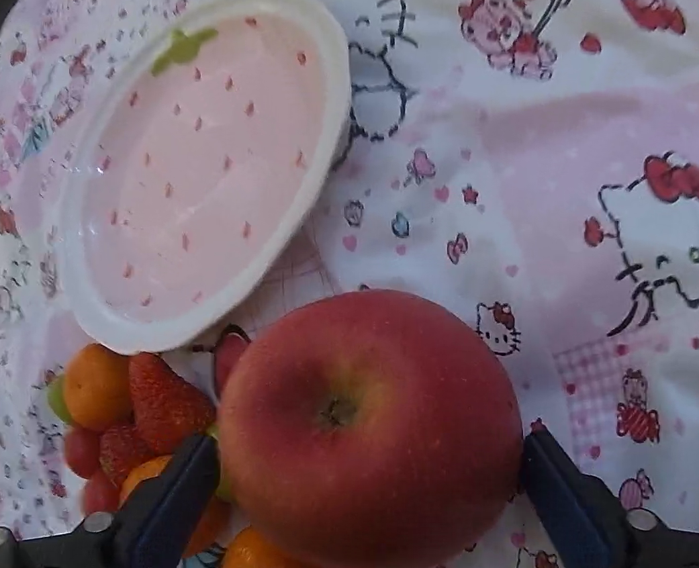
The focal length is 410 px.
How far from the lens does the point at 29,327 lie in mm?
244

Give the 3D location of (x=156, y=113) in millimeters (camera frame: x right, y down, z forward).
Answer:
(-119, -108, 221)

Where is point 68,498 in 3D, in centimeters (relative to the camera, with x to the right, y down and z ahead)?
(-19.0, 13.5, 20.0)

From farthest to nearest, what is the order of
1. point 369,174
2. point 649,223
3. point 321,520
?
point 369,174 → point 649,223 → point 321,520

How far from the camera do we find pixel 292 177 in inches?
6.68

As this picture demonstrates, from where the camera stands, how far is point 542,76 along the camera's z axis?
0.13m

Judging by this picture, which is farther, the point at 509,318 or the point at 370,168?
the point at 370,168

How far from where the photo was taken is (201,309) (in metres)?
0.16

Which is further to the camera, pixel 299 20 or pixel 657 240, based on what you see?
pixel 299 20

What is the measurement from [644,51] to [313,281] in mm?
156

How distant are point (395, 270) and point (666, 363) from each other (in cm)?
9.0

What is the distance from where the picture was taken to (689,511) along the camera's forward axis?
7.4 centimetres

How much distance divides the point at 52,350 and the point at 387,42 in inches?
10.12

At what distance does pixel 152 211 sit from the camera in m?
0.21

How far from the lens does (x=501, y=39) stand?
13.5cm

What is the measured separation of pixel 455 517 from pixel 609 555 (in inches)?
1.39

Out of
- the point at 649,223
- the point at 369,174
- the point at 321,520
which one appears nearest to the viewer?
the point at 321,520

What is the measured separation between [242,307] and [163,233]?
0.07 meters

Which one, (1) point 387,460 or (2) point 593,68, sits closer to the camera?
(1) point 387,460

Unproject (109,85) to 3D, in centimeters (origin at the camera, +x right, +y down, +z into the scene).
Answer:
(-16.3, -13.8, 22.4)

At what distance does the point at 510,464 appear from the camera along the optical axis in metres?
0.09

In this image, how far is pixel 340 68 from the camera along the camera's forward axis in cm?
14.6

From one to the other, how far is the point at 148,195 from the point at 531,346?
8.22 inches
